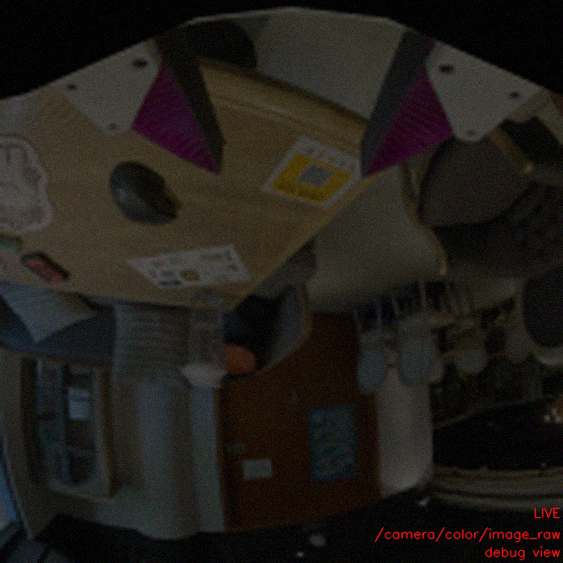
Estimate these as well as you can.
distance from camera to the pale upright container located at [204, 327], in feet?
2 ft
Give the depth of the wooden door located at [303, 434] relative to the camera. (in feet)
10 ft
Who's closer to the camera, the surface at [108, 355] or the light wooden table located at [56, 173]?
The light wooden table located at [56, 173]
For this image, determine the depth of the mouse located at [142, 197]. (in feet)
1 ft
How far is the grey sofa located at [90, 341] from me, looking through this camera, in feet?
4 ft
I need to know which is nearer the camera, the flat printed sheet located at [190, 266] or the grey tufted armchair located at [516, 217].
The flat printed sheet
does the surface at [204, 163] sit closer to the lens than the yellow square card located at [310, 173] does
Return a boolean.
True
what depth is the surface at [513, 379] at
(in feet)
17 ft
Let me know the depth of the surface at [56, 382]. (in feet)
6 ft
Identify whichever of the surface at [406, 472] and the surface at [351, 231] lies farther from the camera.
The surface at [406, 472]
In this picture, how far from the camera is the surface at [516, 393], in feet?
16 ft
